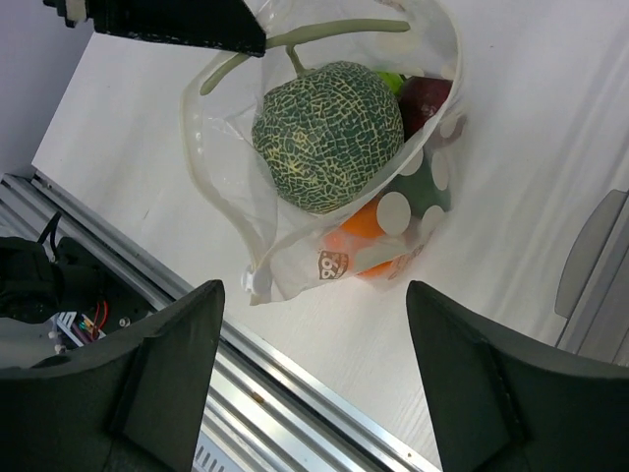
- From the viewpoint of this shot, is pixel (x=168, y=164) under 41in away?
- Yes.
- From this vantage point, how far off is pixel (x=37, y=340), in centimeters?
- 57.5cm.
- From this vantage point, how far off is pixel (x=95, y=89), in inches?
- 23.5in.
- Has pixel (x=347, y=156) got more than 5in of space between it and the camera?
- Yes.
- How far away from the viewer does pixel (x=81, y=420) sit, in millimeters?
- 60mm.
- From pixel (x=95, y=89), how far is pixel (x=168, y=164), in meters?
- 0.214m.
